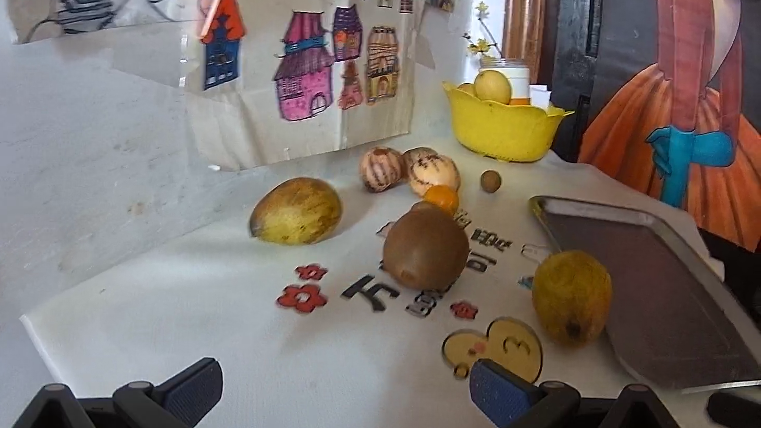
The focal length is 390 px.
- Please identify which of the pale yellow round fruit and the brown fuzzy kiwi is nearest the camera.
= brown fuzzy kiwi
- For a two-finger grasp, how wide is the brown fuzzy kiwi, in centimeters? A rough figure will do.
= 6
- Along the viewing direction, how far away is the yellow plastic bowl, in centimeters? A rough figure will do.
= 51
